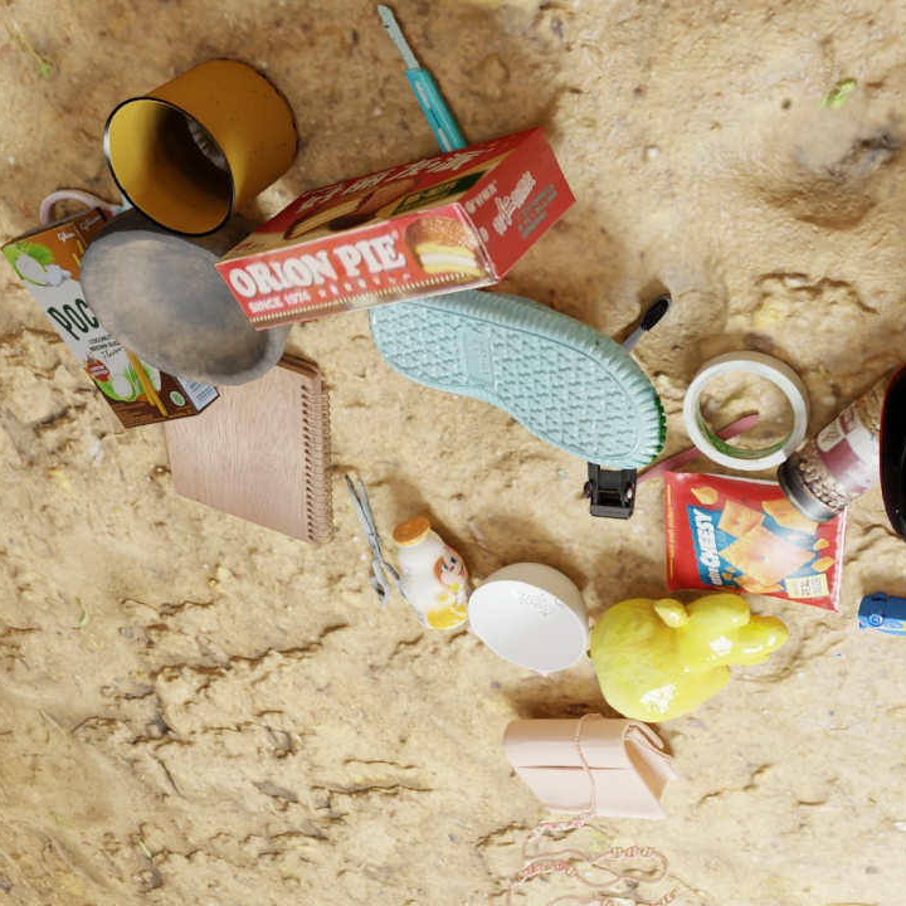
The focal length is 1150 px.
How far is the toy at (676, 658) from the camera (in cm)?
100.1
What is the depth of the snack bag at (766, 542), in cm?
92.8
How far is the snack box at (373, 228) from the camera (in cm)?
79.3
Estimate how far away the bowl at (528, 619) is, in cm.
105.8
